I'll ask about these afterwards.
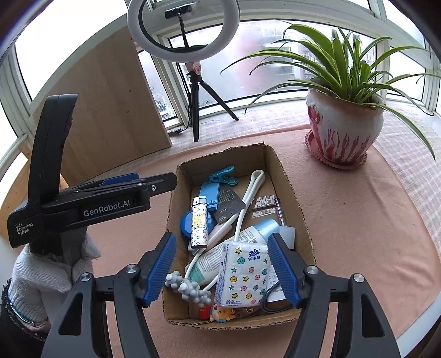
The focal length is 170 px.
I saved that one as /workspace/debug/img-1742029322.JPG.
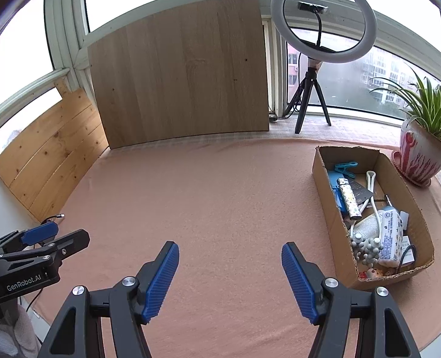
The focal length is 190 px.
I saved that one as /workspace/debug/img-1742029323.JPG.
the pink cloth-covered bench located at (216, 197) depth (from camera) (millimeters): 347
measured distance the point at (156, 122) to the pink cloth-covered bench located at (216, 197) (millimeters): 339
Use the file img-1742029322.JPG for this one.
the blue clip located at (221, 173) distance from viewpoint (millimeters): 303
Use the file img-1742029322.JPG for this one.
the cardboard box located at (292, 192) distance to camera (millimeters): 208
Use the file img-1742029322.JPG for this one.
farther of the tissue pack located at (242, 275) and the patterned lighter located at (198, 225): patterned lighter
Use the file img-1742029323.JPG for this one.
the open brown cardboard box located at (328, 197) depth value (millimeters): 255
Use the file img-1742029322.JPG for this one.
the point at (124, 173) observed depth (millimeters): 465
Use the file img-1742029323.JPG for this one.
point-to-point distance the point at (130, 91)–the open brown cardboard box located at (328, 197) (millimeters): 585
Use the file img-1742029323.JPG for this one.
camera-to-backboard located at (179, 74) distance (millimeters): 451
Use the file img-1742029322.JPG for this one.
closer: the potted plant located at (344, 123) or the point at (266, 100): potted plant located at (344, 123)
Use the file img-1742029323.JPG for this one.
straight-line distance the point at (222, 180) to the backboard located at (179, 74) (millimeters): 324
